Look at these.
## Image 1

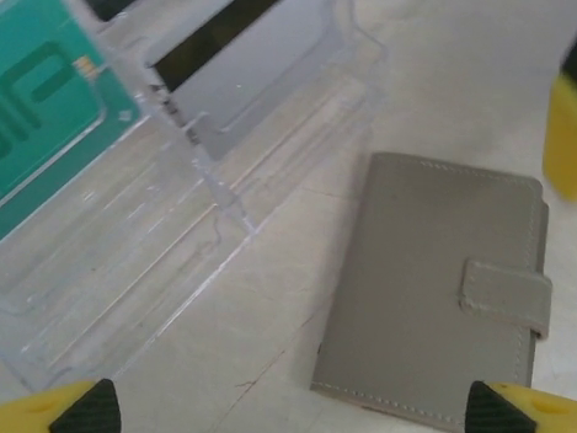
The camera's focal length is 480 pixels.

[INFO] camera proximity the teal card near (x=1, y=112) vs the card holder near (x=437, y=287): the teal card
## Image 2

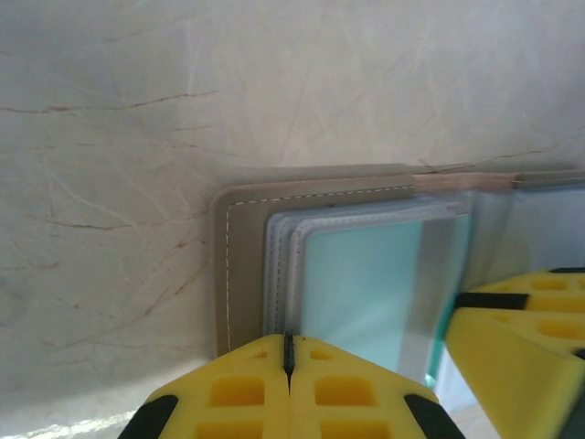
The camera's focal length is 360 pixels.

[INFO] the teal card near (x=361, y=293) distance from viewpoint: 99 mm
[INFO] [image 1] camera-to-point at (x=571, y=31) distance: 262 mm
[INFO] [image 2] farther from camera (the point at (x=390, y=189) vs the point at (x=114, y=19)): the point at (x=390, y=189)
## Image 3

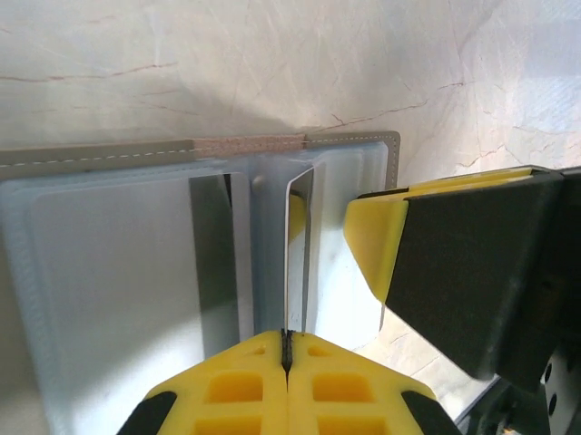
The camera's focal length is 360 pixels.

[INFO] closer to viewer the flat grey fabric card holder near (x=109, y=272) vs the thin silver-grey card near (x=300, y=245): the flat grey fabric card holder
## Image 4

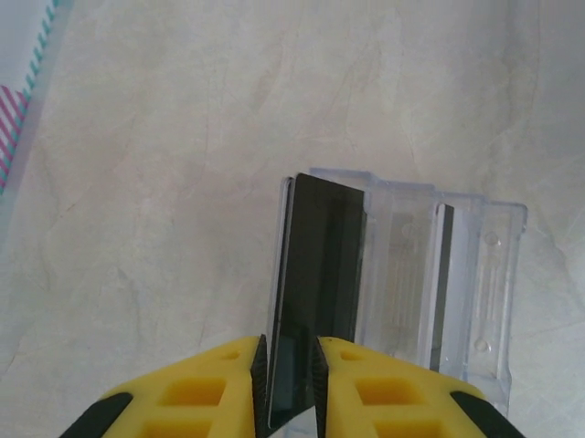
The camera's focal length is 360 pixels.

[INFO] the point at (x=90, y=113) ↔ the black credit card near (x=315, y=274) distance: 250 mm
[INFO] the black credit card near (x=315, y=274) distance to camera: 126 mm
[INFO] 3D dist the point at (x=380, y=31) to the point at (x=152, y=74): 166 mm
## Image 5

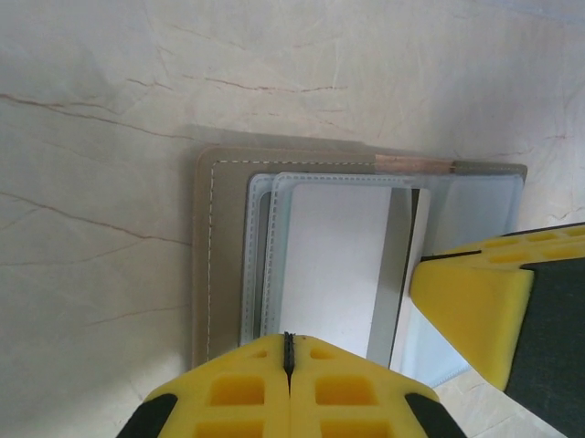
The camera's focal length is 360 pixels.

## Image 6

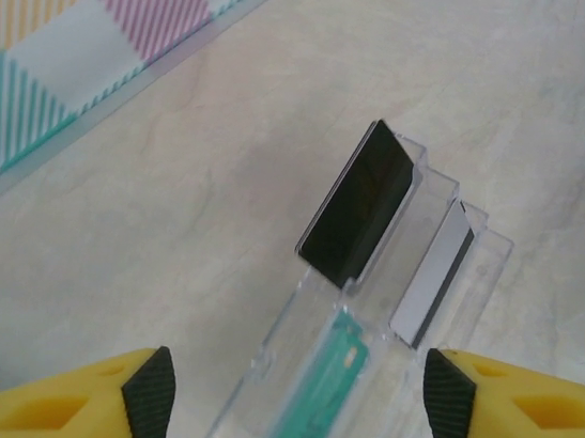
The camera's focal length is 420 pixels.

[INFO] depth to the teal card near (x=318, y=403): 214 mm
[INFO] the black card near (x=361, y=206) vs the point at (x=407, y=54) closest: the black card near (x=361, y=206)
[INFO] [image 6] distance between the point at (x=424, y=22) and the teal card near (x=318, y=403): 341 mm
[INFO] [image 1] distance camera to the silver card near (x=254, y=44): 194 mm
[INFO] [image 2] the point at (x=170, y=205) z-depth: 79 mm
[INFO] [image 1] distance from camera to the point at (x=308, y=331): 199 mm
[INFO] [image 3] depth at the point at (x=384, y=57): 147 mm
